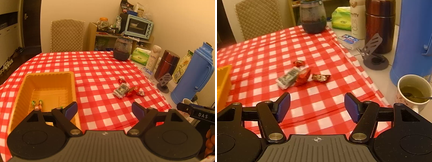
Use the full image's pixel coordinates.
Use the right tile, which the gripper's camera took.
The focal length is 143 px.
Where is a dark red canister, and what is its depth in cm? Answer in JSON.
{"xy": [381, 22], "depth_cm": 42.9}
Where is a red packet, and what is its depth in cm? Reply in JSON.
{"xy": [302, 77], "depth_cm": 37.8}
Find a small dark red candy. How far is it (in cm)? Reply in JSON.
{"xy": [321, 77], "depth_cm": 41.3}
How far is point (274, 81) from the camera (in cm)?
44.7
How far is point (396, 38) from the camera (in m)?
0.560
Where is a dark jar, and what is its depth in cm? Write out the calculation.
Pixel: (313, 16)
Endpoints: (299, 16), (325, 14)
Size in pixels = sqrt((325 - 299)**2 + (16 - 14)**2) = 26 px
Actual size ~ 12.8 cm
Depth = focal length * actual size / size in pixels = 143 * 12.8 / 26 = 70.4 cm
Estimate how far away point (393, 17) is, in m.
0.418
